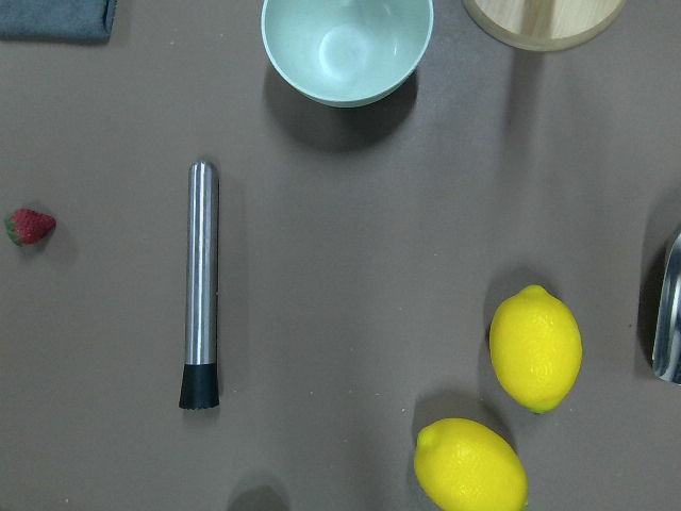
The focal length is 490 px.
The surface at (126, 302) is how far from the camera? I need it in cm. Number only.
43.4

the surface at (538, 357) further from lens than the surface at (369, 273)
No

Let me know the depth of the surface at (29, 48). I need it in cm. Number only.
46.4

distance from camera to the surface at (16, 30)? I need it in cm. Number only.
45.5

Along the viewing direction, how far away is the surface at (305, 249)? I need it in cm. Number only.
42.5

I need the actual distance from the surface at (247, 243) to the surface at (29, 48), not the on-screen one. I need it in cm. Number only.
28.6

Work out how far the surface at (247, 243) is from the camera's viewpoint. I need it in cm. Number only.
43.0

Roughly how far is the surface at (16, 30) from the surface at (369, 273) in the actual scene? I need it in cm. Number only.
39.8

